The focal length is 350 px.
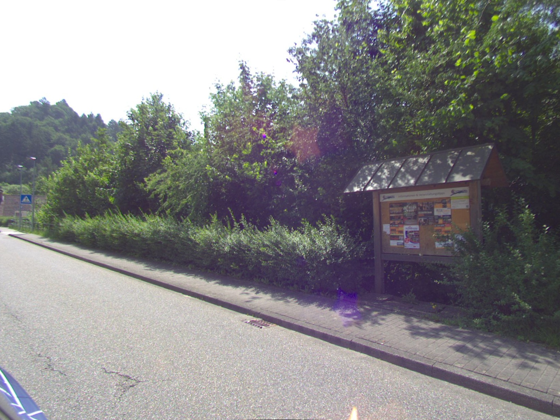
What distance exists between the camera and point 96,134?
24222mm

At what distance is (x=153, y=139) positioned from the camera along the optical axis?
2026cm

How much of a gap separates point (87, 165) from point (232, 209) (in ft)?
56.0

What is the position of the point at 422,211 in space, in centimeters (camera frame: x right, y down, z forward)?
(263, 3, 640)

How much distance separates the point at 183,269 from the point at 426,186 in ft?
24.2

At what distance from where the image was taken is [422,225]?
6.39m

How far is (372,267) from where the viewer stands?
8.23 metres

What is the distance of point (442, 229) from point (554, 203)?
3293 mm

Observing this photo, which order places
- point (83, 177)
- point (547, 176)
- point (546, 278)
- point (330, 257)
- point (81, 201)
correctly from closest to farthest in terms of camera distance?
point (546, 278) → point (330, 257) → point (547, 176) → point (81, 201) → point (83, 177)

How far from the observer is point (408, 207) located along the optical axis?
6.56m

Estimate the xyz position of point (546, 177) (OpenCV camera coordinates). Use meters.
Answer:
(5.05, -0.59, 6.56)

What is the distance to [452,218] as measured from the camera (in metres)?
6.04

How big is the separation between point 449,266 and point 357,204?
299 cm

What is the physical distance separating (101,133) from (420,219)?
955 inches

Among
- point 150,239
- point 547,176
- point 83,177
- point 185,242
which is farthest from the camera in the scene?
point 83,177

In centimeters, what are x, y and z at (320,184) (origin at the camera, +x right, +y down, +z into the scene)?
(111, -69, 957)

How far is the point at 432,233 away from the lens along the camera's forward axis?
625 centimetres

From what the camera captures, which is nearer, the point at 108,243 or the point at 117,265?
the point at 117,265

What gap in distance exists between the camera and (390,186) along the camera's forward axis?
6295 millimetres

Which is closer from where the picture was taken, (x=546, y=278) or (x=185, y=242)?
(x=546, y=278)

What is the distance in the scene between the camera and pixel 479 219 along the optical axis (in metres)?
5.71

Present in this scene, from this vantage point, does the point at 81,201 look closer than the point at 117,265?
No

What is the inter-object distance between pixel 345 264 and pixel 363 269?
1.98 ft
